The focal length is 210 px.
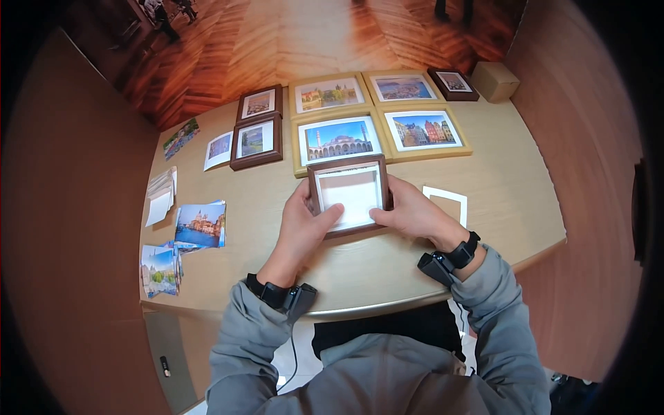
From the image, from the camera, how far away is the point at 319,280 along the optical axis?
365mm

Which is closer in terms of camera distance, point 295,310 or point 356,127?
point 295,310

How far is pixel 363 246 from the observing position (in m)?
0.369

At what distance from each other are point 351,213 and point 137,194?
62.0cm

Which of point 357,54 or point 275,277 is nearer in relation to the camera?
point 275,277

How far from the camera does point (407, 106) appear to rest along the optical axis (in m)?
0.430

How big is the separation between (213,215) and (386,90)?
51.4 cm

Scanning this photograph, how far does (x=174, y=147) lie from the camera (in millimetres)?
518

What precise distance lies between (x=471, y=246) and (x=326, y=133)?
0.358 m

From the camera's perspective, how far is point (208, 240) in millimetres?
407

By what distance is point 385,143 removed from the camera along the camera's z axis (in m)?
0.404

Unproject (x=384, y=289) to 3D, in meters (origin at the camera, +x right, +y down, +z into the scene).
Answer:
(0.105, 0.135, 0.342)

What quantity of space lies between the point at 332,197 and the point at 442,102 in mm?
386

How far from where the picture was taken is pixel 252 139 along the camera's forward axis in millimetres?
454

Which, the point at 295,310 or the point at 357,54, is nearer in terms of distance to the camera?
the point at 295,310

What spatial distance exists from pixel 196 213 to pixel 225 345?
0.299 m

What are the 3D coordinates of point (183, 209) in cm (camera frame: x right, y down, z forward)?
(-34.5, -0.5, 44.2)

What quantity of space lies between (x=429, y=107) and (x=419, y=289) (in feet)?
1.346

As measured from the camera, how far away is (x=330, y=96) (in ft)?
1.555

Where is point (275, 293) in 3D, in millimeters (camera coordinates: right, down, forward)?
(-75, 125, 304)

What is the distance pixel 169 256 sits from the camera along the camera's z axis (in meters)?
0.403
